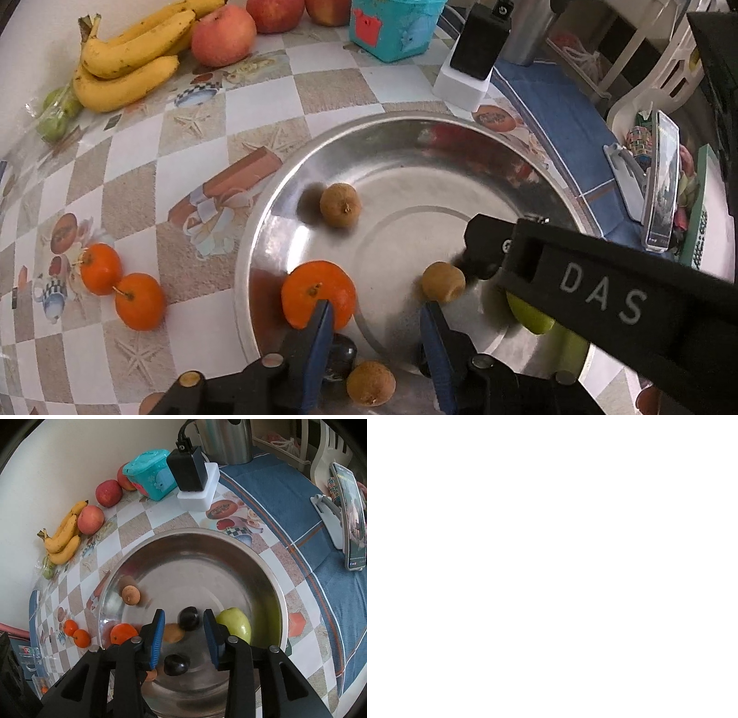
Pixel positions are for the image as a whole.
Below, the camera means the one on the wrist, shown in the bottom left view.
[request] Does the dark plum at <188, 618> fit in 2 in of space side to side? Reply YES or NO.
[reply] YES
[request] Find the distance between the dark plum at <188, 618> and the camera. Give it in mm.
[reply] 134 mm
